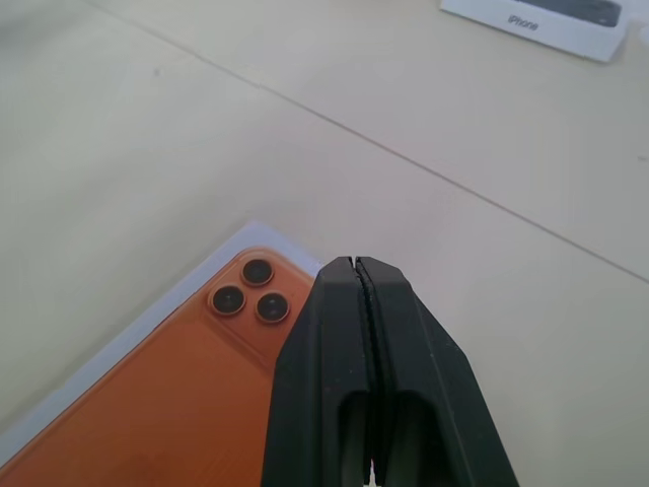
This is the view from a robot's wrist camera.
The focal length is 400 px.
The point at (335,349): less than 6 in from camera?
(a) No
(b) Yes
(b) Yes
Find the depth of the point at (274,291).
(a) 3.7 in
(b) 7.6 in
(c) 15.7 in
(b) 7.6 in
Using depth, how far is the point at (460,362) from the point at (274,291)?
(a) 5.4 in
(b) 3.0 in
(a) 5.4 in
